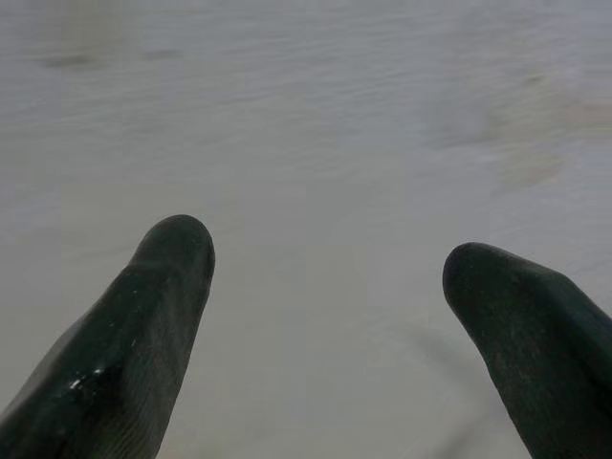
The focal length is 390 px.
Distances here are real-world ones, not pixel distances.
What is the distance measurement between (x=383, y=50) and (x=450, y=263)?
0.07 m

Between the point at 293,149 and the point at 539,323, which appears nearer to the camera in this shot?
the point at 539,323

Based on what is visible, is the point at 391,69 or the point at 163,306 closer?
the point at 163,306

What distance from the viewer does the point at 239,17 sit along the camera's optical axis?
0.374ft

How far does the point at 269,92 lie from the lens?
0.13 metres

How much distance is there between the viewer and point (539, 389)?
0.07 metres

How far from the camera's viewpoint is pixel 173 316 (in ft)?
0.24

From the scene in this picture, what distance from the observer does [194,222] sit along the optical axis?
4.01 inches

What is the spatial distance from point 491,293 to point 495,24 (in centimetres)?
10.2

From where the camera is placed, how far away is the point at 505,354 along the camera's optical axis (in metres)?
0.08

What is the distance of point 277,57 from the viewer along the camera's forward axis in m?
0.12

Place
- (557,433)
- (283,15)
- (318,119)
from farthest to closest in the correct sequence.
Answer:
(318,119) → (283,15) → (557,433)

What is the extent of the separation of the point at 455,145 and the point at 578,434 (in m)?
0.12

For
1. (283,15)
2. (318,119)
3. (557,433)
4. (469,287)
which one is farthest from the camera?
(318,119)

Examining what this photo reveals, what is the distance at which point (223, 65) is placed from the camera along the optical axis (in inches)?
4.74

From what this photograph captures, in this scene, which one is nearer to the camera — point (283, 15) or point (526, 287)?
point (526, 287)

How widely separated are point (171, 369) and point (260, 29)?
9.8cm

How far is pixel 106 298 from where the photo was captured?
0.212 feet

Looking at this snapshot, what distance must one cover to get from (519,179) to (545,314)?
12.7cm

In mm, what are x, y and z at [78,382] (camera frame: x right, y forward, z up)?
(-33, 54, -22)

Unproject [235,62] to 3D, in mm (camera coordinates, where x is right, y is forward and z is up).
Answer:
(-23, 121, 51)

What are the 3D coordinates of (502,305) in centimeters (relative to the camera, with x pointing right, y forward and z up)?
(3.9, 8.0, -1.6)
